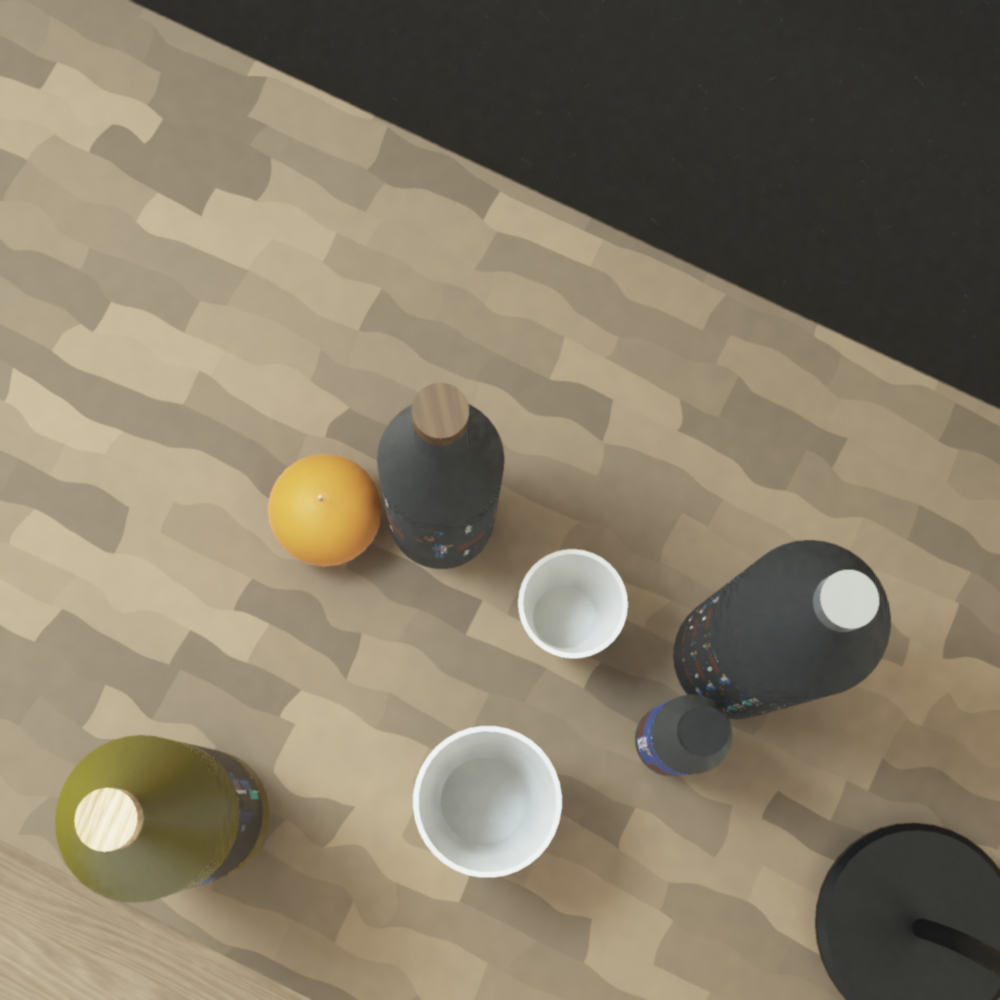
Estimate the depth separation of the cup located at (487, 801) relative to the bottle located at (158, 817). [cm]
27.7 centimetres.
Report the depth value at the spot at (345, 693). [cm]
106.2 centimetres.
Distance of the spot at (893, 746) from the lens? [cm]
106.8 centimetres.
Compute the depth of the spot at (276, 790) in camera coordinates. [cm]
104.7 centimetres.
From the camera, how far is the spot at (918, 146)? [cm]
122.8 centimetres.
